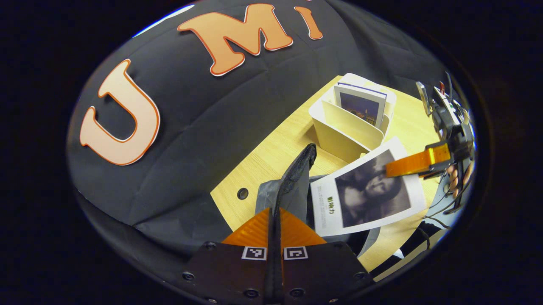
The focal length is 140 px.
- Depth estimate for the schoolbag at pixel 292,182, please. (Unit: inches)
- about 6.5 inches
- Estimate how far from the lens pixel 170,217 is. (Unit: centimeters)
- about 47.6 centimeters
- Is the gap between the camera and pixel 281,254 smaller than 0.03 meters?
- no
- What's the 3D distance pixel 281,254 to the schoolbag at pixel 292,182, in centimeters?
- about 10.8 centimeters
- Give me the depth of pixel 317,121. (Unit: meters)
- about 0.392 meters
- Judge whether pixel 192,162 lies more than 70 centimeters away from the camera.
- no
